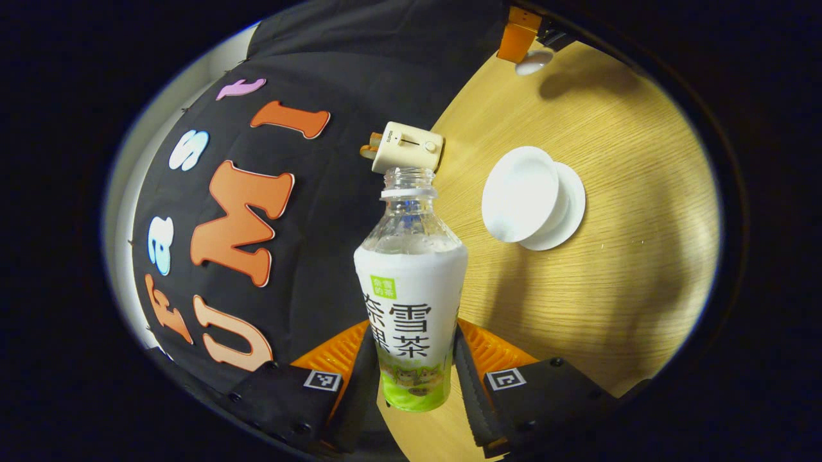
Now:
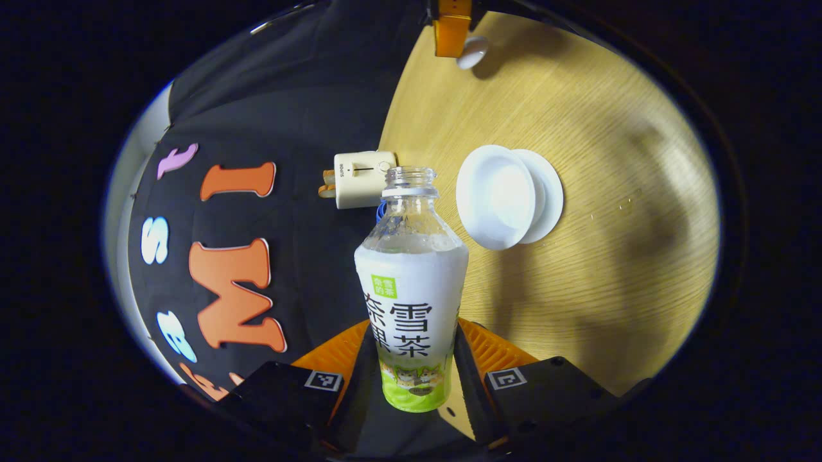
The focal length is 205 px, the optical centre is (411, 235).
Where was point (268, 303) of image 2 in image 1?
[270, 234]
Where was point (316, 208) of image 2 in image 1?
[353, 162]
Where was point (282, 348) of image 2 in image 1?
[263, 282]
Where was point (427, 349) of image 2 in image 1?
moved
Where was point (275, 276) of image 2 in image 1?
[289, 211]
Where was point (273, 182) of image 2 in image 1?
[322, 129]
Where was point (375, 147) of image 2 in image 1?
[428, 128]
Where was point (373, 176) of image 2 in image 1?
[416, 151]
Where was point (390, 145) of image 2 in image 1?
[443, 130]
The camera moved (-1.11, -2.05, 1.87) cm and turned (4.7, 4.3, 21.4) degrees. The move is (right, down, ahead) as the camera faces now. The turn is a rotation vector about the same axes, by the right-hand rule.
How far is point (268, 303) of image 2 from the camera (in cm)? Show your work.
Match in image 1: (270, 234)
Lens distortion: too large to triangulate
Depth ≈ 45.5 cm
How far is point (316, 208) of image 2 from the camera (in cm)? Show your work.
Match in image 1: (353, 162)
Lens distortion: too large to triangulate
Depth ≈ 61.9 cm
